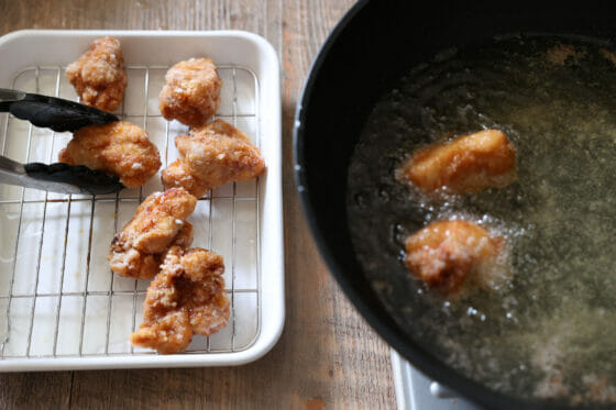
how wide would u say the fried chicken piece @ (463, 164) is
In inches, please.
1.1 inches.
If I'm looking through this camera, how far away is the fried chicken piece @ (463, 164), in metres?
0.455 metres.
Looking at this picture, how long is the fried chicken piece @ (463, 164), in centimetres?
6.2 centimetres.
